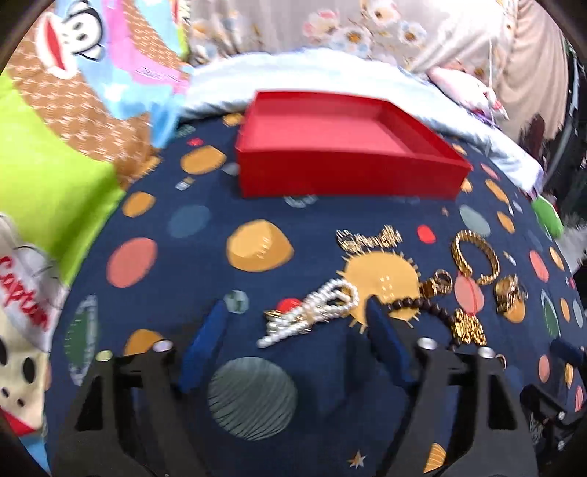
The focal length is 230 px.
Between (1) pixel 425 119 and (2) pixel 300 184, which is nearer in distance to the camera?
(2) pixel 300 184

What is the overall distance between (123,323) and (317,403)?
0.133 meters

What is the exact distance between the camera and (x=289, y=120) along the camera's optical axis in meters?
0.328

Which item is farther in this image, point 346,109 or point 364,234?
point 346,109

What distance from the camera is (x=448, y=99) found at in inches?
28.34

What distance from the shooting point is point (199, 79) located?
476 mm

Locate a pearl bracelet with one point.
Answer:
(323,305)

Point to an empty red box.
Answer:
(345, 147)

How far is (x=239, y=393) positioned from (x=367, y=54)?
1329 millimetres

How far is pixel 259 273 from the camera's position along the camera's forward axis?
0.484ft

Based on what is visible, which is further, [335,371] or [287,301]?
[287,301]

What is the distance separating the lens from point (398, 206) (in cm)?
20.0

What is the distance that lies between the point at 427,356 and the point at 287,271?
10.4cm

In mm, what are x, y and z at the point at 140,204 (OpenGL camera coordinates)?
(-158, 35, -193)

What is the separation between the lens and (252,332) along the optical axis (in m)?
0.121

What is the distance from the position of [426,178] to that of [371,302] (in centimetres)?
15.6

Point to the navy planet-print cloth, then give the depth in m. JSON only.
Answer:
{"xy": [220, 205], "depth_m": 0.191}

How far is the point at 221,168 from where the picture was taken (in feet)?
0.761

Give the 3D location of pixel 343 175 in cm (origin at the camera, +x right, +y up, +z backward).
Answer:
(4.2, 5.4, -18.4)

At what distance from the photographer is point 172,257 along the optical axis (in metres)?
0.152
